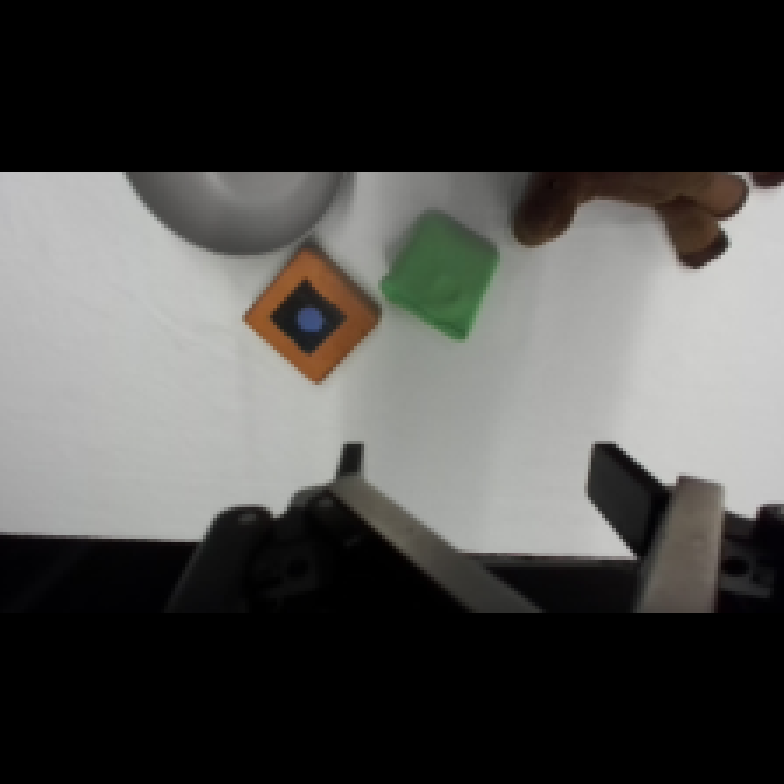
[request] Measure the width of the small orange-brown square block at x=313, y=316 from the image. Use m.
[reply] 0.085 meters.
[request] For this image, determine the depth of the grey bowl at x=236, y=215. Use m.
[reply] 0.373 meters.
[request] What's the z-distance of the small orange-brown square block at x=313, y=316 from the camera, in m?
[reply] 0.380 meters.
